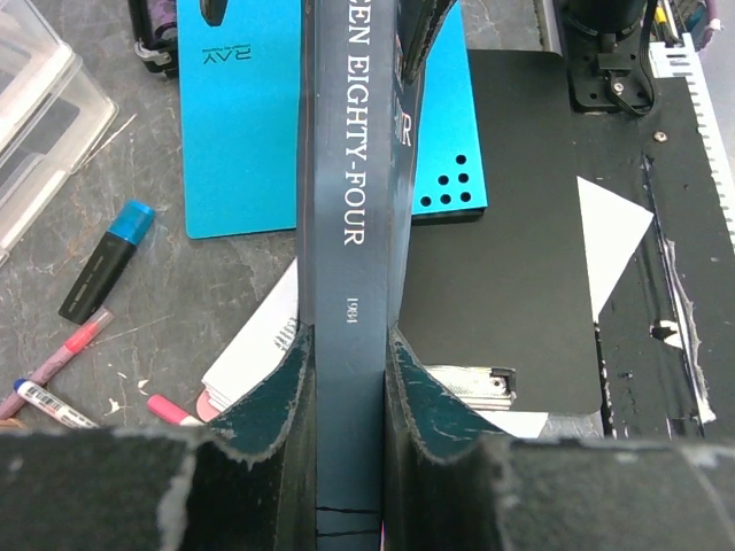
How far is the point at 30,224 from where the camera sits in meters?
0.407

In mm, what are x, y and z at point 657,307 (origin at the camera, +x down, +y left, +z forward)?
(24, -216, 372)

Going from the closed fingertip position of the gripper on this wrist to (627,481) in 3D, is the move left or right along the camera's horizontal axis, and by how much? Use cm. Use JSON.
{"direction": "right", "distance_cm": 2.2}

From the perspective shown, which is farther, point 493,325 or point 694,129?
point 694,129

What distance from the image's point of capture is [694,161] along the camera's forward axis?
0.407m

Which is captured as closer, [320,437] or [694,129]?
[320,437]

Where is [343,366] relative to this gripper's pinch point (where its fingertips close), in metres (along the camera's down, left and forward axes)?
(0.001, 0.001, -0.041)

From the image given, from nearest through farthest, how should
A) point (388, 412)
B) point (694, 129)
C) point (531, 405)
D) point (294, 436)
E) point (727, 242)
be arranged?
point (294, 436)
point (388, 412)
point (531, 405)
point (727, 242)
point (694, 129)

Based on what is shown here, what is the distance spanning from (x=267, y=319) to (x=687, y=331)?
12.18 inches

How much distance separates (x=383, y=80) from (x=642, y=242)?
35.9 centimetres

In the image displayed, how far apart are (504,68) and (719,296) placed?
25.2cm

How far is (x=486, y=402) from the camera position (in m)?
0.345

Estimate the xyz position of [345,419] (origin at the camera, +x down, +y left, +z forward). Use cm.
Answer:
(3.2, 0.5, 11.0)

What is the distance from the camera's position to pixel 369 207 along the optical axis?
0.101 m

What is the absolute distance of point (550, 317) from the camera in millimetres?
367

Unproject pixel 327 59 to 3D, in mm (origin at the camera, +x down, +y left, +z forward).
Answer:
(-42, 8, 97)

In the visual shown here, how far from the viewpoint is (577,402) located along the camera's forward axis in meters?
0.347

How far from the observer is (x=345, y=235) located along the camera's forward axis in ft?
0.334

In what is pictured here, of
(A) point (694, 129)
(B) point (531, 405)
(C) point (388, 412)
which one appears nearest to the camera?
(C) point (388, 412)

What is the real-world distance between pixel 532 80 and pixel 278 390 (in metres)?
0.419

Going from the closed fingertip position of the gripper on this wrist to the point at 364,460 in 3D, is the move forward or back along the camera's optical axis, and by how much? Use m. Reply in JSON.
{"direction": "back", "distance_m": 0.038}

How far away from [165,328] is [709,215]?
0.433 metres

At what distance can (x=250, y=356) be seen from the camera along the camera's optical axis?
36.3 centimetres

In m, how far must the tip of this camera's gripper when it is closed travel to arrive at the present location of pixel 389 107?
0.074

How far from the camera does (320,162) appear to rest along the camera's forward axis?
99mm

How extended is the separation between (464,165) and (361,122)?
0.298m
